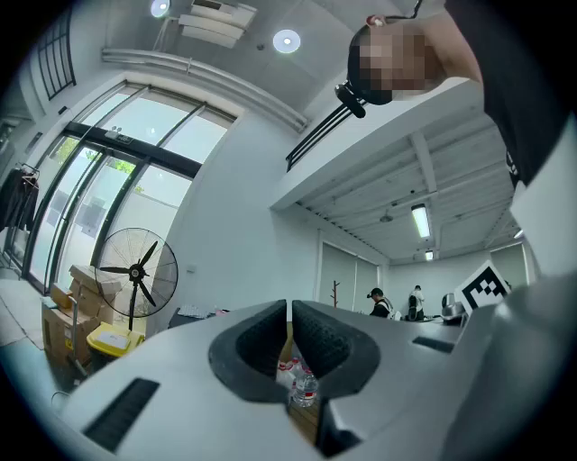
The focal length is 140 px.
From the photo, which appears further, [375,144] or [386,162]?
[386,162]

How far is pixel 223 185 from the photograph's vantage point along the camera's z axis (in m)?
1.996

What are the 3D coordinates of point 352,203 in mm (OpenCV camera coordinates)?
(1201, -519, 2394)

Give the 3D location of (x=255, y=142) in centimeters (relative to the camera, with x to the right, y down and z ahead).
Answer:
(-71.4, -188.6, 257.4)

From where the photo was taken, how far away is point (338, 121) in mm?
1836

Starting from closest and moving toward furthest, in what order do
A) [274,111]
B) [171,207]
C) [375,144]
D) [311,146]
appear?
1. [375,144]
2. [171,207]
3. [311,146]
4. [274,111]

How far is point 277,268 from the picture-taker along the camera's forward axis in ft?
7.288

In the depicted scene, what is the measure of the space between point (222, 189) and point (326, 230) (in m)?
2.344

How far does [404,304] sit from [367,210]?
5.151 metres

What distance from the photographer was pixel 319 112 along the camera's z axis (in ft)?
9.112

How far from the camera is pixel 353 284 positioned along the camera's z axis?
141.61 inches

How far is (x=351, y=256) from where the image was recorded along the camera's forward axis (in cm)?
376.8

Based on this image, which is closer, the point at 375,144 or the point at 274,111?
the point at 375,144

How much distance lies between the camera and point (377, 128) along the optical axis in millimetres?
864

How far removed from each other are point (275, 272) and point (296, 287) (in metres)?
0.517

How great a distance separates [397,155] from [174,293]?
3259mm

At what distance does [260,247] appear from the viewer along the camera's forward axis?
2.135m

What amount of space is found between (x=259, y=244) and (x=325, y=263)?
1.700 metres

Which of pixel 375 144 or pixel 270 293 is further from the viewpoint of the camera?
pixel 270 293

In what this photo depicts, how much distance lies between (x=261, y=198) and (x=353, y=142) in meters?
1.710

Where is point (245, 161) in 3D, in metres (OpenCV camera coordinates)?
(-0.814, -1.300, 2.335)

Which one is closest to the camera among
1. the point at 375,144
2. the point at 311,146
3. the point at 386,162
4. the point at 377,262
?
the point at 375,144

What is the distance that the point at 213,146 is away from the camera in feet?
7.886
